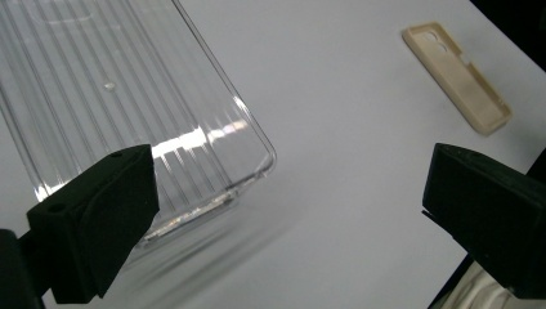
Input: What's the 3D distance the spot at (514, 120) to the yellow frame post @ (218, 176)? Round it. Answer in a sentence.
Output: I can't spot any yellow frame post.
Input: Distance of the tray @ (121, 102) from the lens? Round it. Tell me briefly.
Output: Somewhere near 21 centimeters.
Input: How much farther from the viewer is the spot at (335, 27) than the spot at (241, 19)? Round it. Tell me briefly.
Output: 5 centimeters behind.
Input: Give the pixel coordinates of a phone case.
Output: (459, 77)
